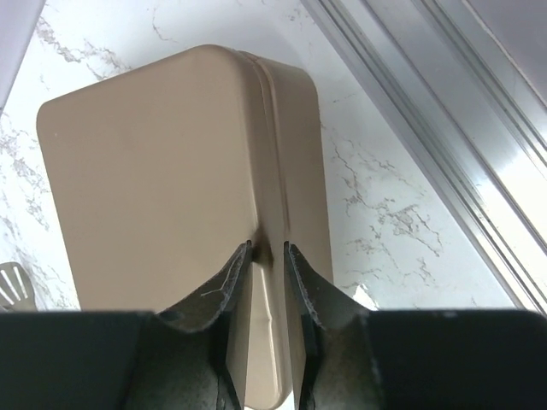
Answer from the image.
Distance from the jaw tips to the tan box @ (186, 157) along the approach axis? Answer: 0.041 meters.
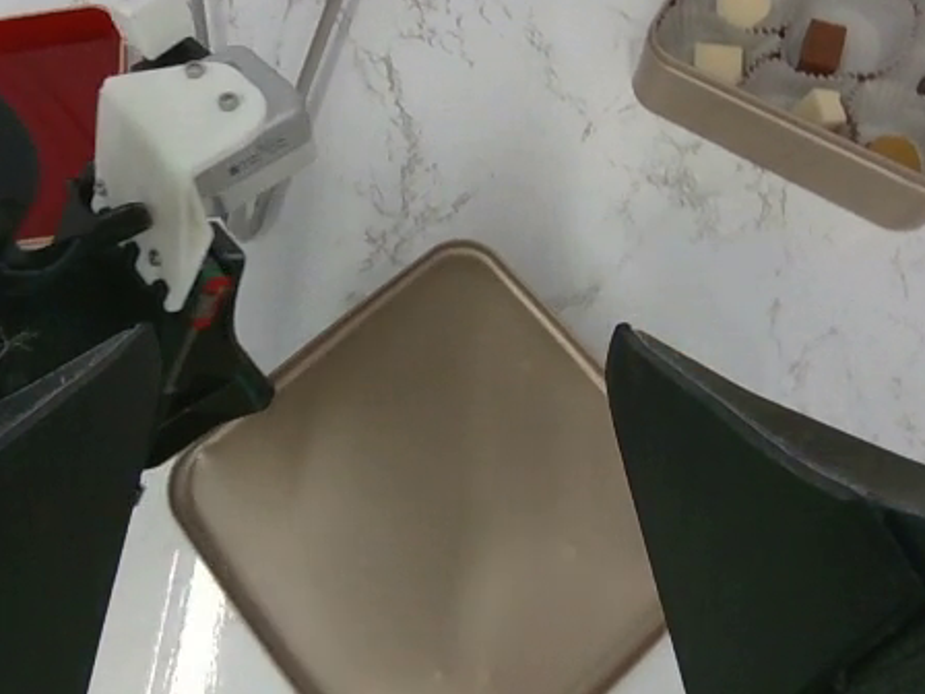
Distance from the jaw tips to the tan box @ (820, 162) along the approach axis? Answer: 0.227 meters.
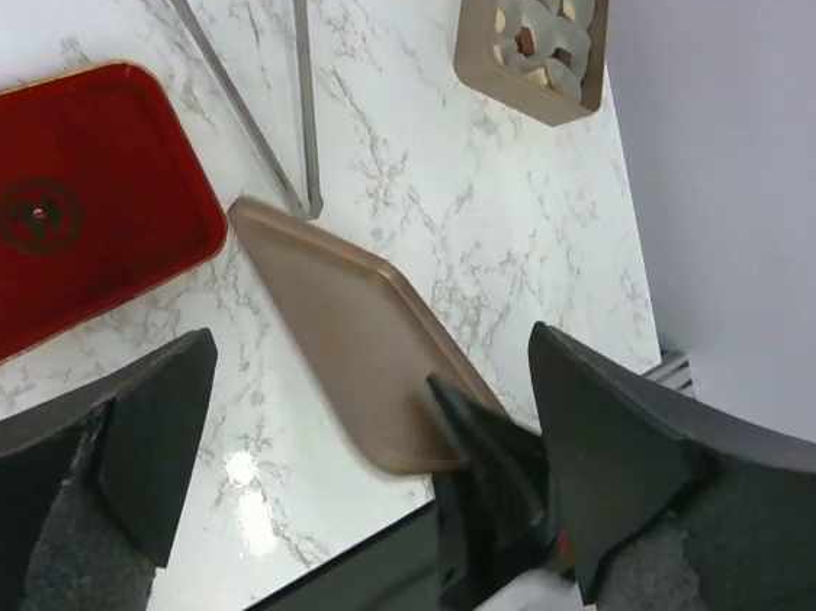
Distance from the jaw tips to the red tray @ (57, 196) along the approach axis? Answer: 0.223 meters.
